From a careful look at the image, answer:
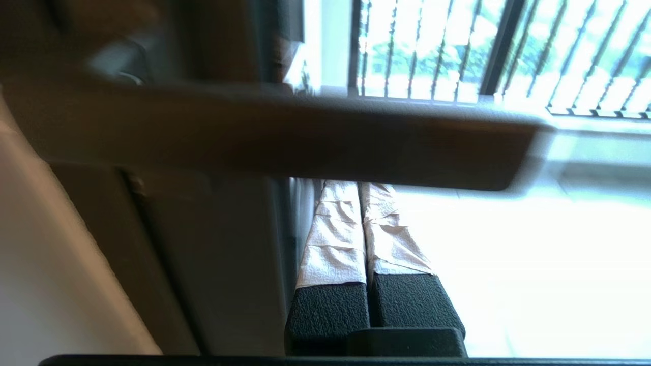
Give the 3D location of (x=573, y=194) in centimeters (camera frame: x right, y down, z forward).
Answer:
(133.9, 3.8, 177.2)

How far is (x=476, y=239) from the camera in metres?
1.539

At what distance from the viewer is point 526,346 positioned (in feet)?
3.733

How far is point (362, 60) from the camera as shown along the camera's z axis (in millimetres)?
1885

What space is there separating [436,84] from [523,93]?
483 millimetres

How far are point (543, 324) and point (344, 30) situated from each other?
157.1cm

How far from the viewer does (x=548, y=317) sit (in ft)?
4.017

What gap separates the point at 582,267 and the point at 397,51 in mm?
1384

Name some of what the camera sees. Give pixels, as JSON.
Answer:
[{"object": "brown handle", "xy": [304, 138]}]

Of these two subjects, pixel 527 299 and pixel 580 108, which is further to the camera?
pixel 580 108

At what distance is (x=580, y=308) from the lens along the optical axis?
1256 mm

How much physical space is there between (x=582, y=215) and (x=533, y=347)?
881 millimetres

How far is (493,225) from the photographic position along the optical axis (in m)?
1.609

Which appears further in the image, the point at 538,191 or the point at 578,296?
the point at 538,191

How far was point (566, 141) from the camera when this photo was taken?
1825 mm

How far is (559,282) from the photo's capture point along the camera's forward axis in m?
1.352

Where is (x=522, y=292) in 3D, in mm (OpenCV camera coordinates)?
(784, 415, 1311)
